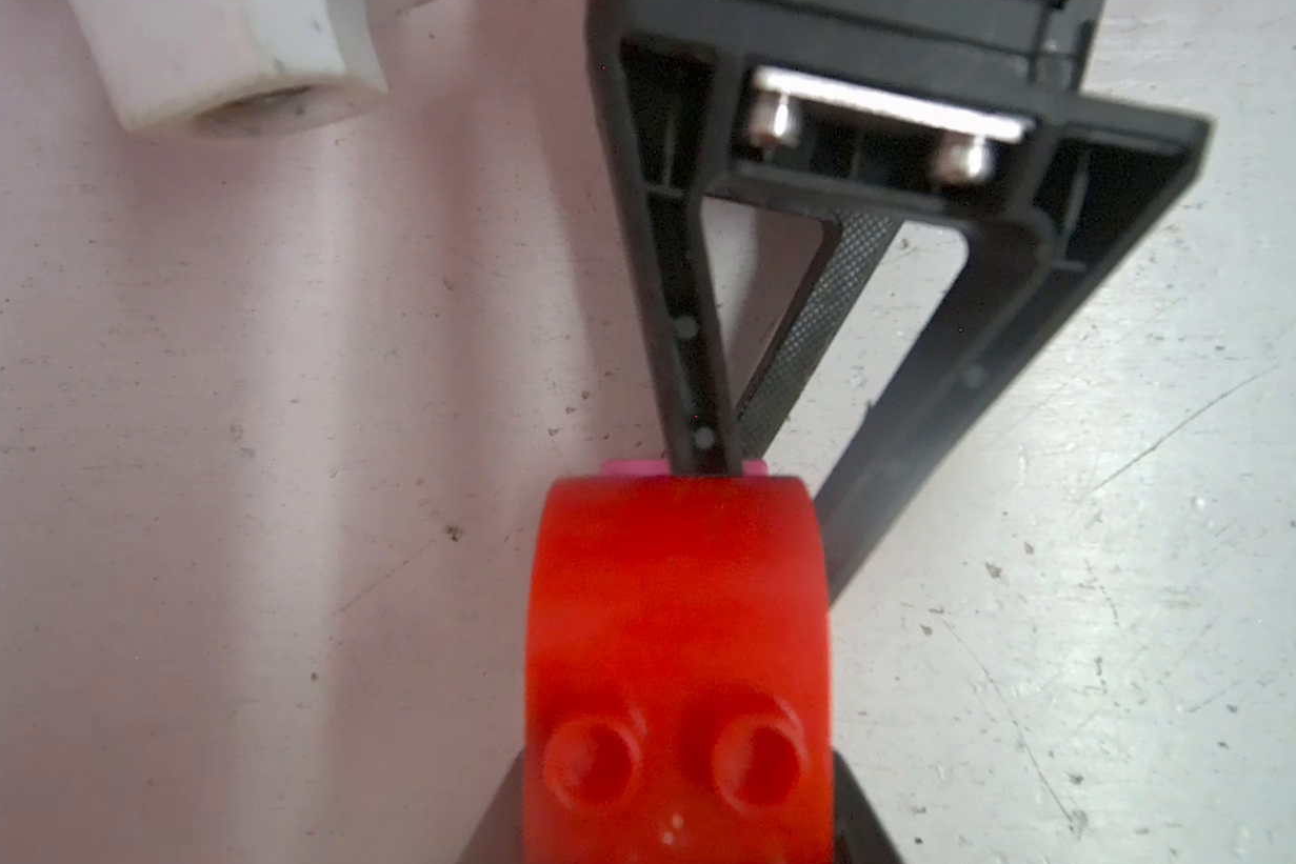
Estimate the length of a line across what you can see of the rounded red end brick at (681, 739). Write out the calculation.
Physical size ≈ 3.0 cm
Edge pixels: (525, 739), (831, 739)
Apparent size = 831 - 525 = 306 px
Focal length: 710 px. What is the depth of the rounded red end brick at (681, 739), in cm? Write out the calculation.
Depth = focal length × physical size / apparent size = 710 × 3.0 / 306 = 7.0 cm
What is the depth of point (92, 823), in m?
0.171
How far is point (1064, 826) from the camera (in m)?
0.161
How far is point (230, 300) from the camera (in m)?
0.177
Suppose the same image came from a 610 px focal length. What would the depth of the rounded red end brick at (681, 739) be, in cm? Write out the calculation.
Depth = focal length × physical size / apparent size = 610 × 3.0 / 306 = 6.0 cm
